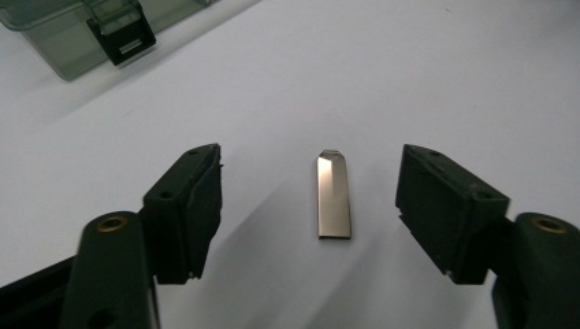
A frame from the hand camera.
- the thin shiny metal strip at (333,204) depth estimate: 12 cm
